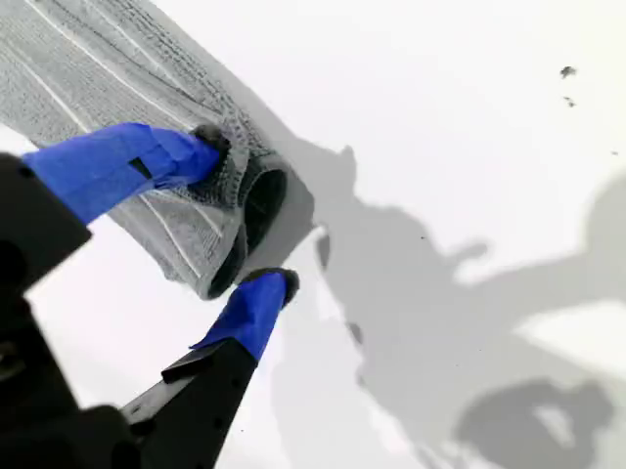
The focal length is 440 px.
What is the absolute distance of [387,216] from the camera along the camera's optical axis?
169 millimetres

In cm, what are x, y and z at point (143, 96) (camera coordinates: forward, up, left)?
(17.8, 5.5, 6.9)

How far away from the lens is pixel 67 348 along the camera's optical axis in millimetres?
281

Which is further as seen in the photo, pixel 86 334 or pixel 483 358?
pixel 86 334

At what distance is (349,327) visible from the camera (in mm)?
192

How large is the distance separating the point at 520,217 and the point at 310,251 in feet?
0.27

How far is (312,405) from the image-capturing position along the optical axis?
0.21 meters

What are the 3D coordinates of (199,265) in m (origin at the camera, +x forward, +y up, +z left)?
(0.179, -0.013, 0.048)

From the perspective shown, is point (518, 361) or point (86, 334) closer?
point (518, 361)

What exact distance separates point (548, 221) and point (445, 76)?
59 millimetres

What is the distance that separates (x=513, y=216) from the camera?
0.15 metres

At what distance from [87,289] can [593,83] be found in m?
0.26

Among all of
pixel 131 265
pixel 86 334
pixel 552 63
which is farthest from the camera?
pixel 86 334

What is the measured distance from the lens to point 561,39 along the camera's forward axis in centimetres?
13.1

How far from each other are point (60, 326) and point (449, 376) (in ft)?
0.77

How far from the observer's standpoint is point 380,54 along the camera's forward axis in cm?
15.2

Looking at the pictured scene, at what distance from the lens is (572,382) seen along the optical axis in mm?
162

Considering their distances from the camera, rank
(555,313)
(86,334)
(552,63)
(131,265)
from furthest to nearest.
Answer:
(86,334), (131,265), (555,313), (552,63)

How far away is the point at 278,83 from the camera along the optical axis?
16.9 centimetres

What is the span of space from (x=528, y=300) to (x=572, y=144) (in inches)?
2.21

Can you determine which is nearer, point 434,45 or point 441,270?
point 434,45

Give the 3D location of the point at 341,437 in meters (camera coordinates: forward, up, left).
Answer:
(0.214, -0.098, -0.012)
